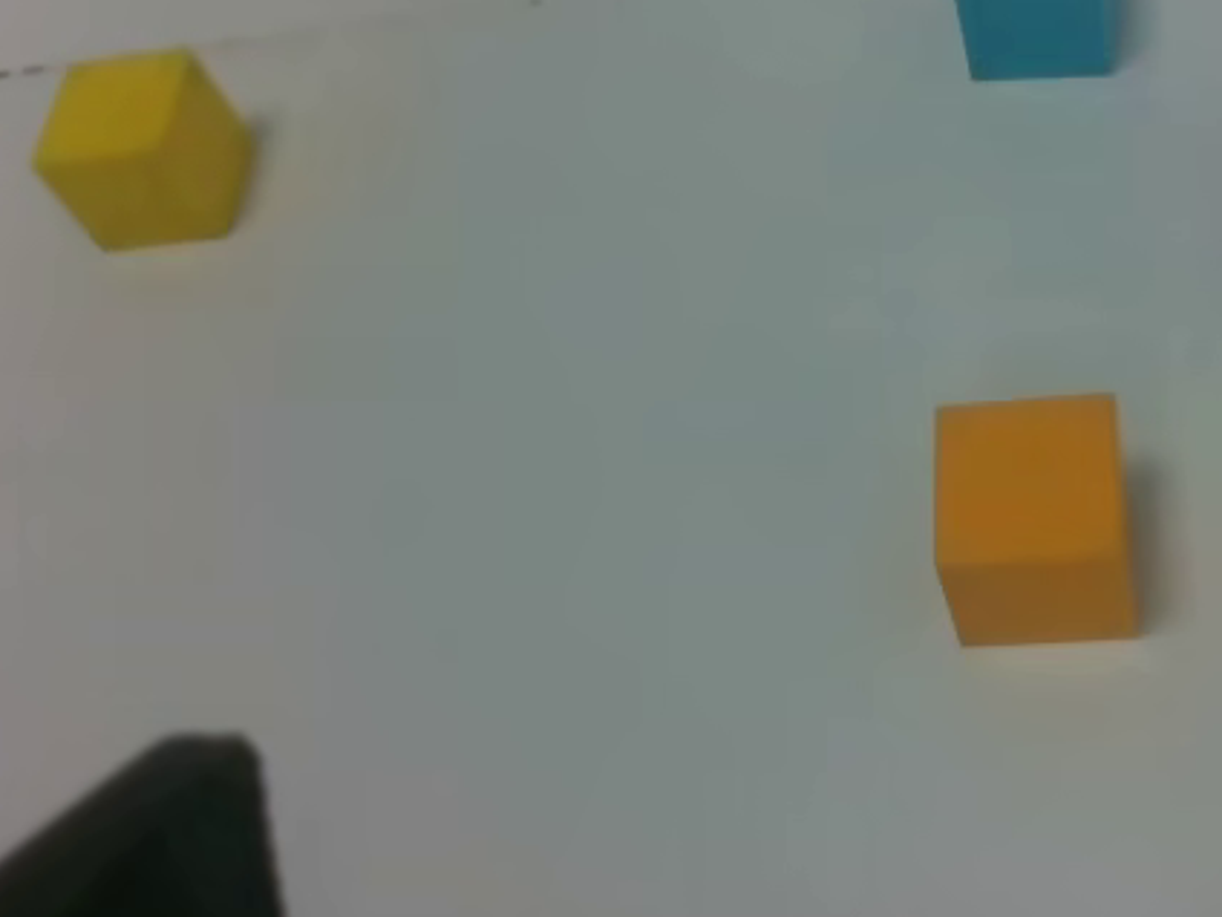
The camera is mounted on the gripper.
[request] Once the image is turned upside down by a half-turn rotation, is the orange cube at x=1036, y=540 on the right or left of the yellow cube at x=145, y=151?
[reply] left
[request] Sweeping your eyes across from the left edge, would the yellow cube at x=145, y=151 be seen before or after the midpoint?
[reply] before
